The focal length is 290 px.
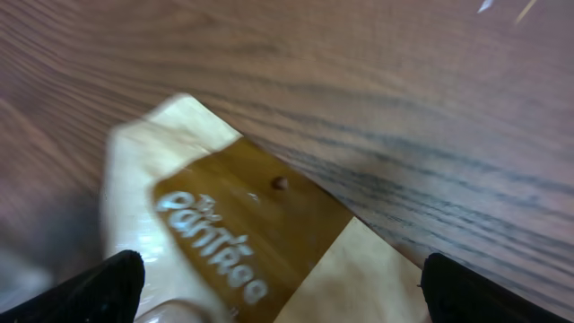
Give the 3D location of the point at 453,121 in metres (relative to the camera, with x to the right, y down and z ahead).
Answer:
(0.077, -0.018, 0.132)

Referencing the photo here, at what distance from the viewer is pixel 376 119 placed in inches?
5.61

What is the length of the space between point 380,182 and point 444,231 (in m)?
0.034

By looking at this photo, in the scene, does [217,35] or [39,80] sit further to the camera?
[39,80]

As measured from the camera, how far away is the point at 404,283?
4.94 inches

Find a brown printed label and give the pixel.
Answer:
[233, 242]

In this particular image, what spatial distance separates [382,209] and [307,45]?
97 mm

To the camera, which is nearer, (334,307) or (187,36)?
(334,307)

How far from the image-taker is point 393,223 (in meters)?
0.131

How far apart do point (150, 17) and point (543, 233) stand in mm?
250

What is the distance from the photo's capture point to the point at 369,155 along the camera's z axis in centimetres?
14.0

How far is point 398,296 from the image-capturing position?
12.5cm

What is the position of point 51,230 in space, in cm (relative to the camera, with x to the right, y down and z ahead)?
(-15.4, 4.6, 19.1)

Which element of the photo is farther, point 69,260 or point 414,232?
point 69,260

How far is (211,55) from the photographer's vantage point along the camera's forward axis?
179mm

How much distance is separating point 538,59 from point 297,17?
118 mm

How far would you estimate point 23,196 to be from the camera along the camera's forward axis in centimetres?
20.4

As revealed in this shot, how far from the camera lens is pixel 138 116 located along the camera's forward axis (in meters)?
0.187
